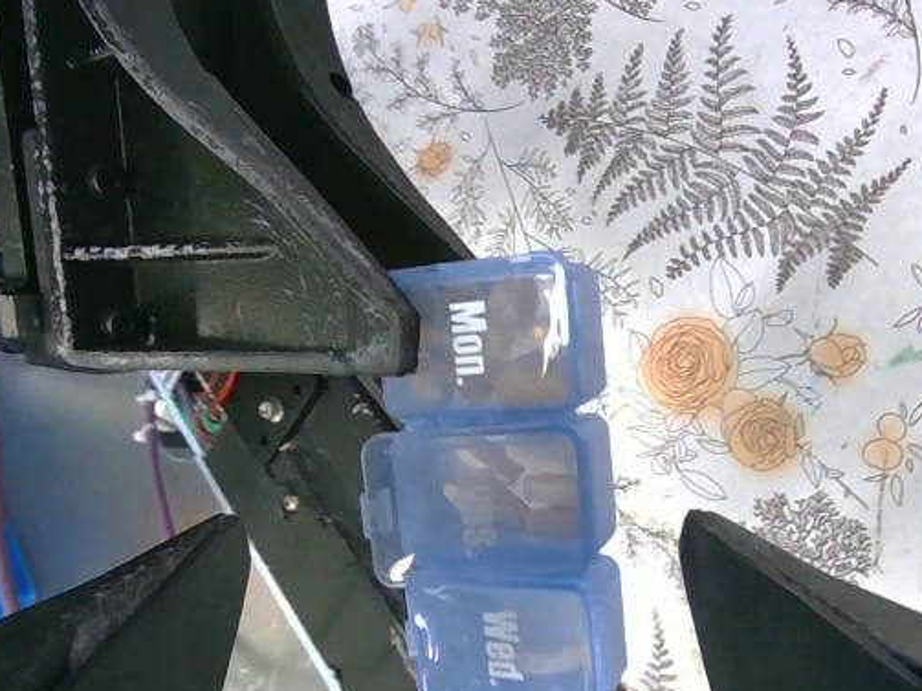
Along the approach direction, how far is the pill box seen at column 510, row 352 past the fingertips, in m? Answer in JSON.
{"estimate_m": 0.018}
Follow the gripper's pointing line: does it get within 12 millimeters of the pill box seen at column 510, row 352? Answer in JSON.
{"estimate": false}
